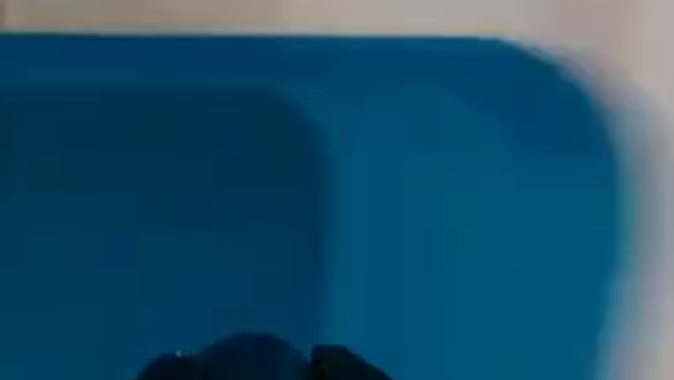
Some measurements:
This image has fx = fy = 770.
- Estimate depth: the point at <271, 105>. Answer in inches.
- around 5.0 in
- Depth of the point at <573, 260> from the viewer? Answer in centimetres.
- around 15.6 cm
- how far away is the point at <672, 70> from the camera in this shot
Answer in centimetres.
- around 15.4 cm
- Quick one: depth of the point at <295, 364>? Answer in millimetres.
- around 100 mm
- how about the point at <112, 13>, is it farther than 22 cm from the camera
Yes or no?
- no
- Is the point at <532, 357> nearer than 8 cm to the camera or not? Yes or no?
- no
